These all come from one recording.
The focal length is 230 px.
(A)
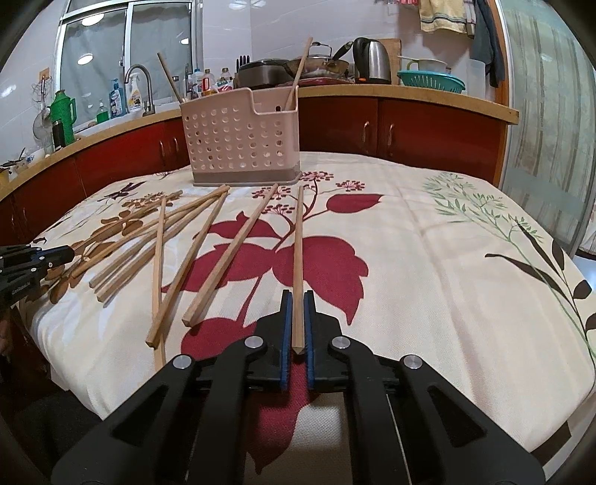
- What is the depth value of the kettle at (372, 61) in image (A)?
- ~626 millimeters
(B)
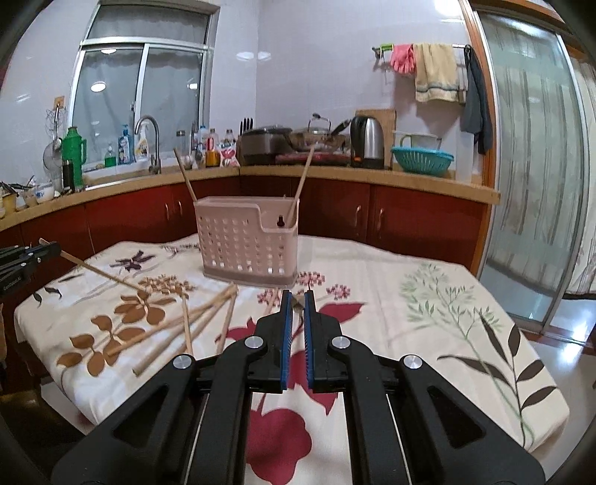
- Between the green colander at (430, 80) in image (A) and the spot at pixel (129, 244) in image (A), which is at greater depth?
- the green colander at (430, 80) in image (A)
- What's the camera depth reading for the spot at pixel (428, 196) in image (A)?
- ~279 millimeters
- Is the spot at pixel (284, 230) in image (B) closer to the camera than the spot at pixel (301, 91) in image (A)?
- yep
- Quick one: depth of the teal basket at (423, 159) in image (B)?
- ~806 millimeters
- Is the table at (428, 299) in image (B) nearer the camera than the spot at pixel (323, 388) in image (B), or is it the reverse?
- the spot at pixel (323, 388) in image (B)
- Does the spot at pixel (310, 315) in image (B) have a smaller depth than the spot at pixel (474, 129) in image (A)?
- yep
